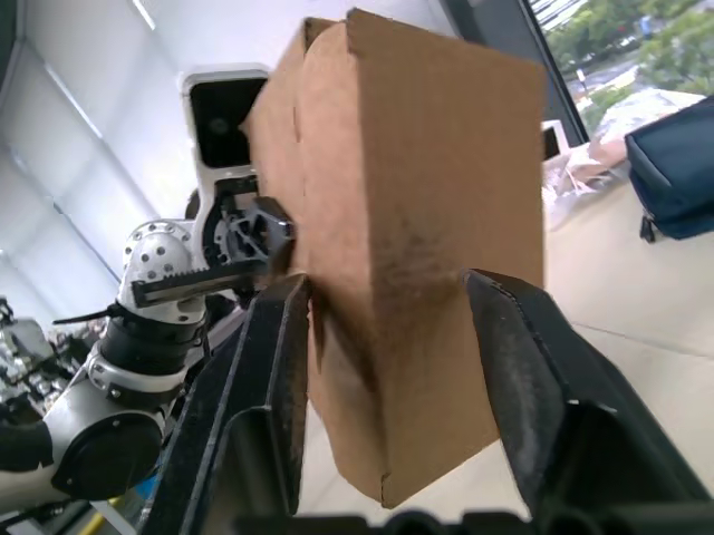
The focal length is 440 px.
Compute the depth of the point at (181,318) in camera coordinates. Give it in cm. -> Depth: 27.8 cm.
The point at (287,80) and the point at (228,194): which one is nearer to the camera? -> The point at (287,80) is closer.
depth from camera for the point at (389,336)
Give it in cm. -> Its depth is about 9.3 cm.
